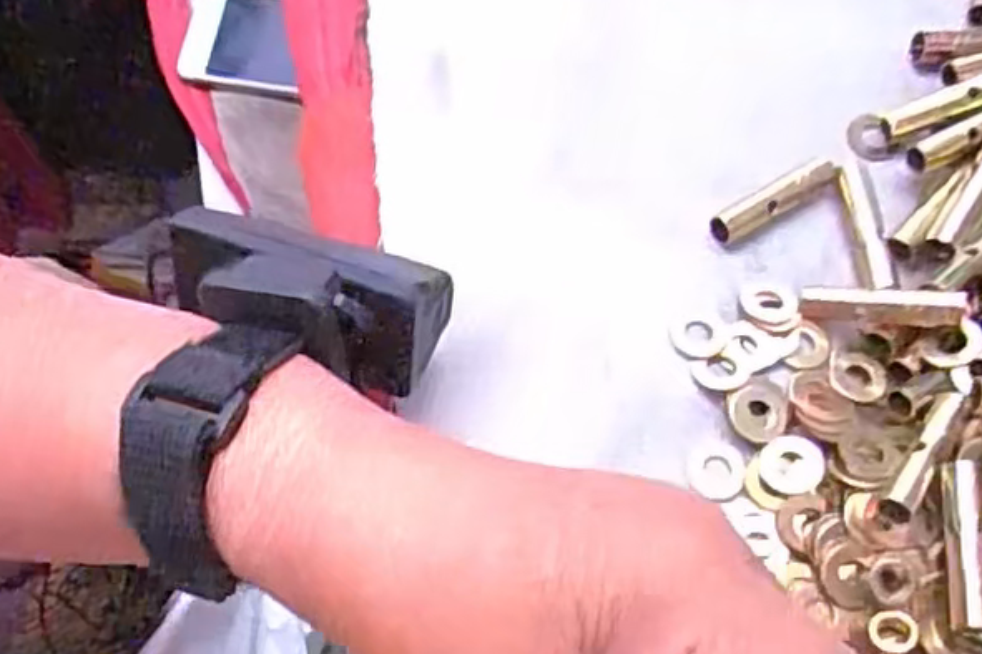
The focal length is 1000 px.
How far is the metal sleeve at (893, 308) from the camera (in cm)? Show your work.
Opposite edges: (798, 310), (968, 310)
Real size: about 4.9 cm
Size in pixels = 968 - 798 = 170 px
Distance = focal length * real size / size in pixels = 1000 * 4.9 / 170 = 28.8 cm
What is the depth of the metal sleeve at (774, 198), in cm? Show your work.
Opposite edges: (713, 239), (840, 166)
Real size: about 4.5 cm
Size in pixels = sqrt((840 - 713)^2 + (239 - 166)^2) = 146 px
Distance = focal length * real size / size in pixels = 1000 * 4.5 / 146 = 30.8 cm
